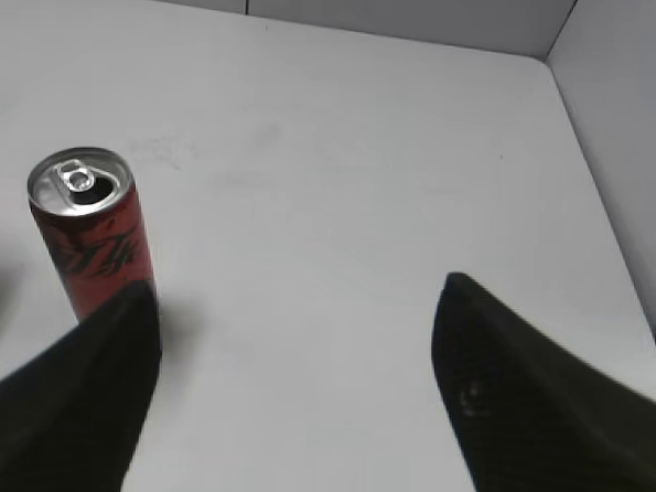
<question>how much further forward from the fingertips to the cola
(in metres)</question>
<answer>0.150</answer>
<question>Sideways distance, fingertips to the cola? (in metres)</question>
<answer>0.102 left</answer>
